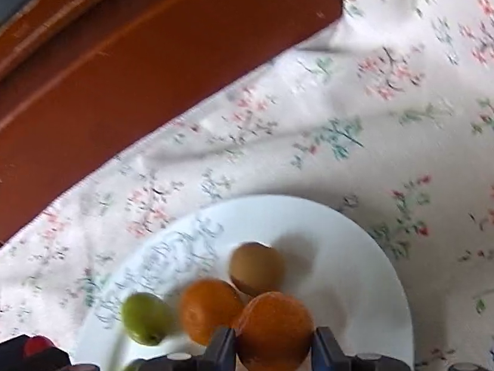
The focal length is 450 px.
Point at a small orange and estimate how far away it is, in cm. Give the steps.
Position in the image: (212, 304)
Opposite edges: (182, 327), (233, 287)
Span in pixels = sqrt((233 - 182)^2 + (327 - 287)^2) = 65 px
True span: about 3.3 cm
Distance from the camera = focal length * true span / span in pixels = 450 * 3.3 / 65 = 22.8 cm
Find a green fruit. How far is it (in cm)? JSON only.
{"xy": [145, 315], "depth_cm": 23.4}
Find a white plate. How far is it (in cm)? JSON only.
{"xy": [351, 290], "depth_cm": 20.8}
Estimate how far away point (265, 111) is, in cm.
33.2
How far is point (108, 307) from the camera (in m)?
0.270
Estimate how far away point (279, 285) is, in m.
0.226
